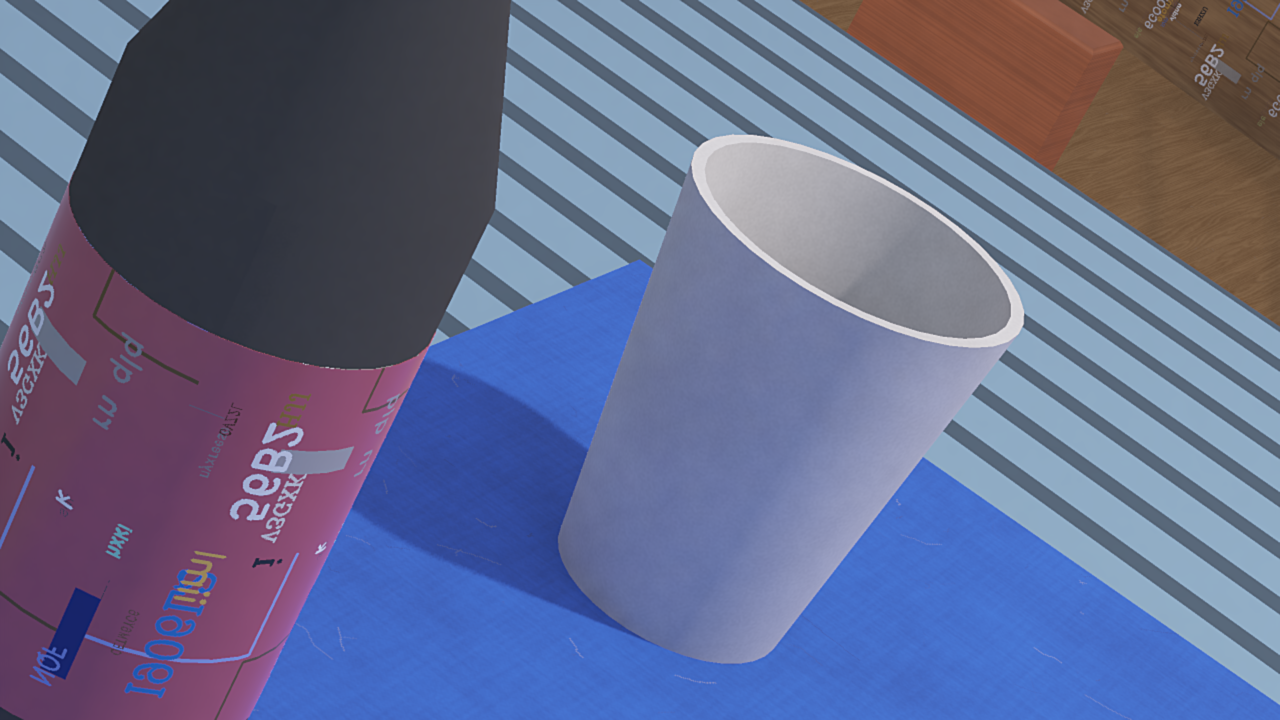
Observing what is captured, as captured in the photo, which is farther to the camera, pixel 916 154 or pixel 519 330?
pixel 916 154

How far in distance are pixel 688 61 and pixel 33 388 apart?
52.5 centimetres

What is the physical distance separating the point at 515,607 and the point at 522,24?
1.060 feet

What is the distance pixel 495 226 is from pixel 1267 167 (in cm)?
309.0

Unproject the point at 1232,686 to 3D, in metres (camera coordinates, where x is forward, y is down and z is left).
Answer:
(0.766, 0.081, -0.146)

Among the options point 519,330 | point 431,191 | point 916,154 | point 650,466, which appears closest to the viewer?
point 431,191

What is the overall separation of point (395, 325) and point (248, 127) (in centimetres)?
3.9

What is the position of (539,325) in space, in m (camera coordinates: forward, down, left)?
(0.766, -0.009, 0.025)

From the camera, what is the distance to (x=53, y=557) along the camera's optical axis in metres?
0.468

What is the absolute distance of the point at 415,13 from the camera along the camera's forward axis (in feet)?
1.433

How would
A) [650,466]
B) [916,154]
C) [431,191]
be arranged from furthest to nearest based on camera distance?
[916,154]
[650,466]
[431,191]

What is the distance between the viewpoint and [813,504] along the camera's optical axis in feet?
2.102

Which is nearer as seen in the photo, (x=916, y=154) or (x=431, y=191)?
(x=431, y=191)

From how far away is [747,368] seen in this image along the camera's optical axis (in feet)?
2.051

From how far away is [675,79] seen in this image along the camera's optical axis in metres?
0.952

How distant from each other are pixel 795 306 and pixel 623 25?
0.370 metres

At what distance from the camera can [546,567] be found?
0.669m

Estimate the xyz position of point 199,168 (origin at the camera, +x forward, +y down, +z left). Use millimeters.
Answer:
(439, -27, 62)

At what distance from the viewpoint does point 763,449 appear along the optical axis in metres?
0.632

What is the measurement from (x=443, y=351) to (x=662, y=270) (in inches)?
4.07

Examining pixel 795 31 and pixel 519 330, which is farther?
pixel 795 31

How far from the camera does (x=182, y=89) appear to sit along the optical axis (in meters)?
0.442

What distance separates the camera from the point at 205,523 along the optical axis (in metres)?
0.463
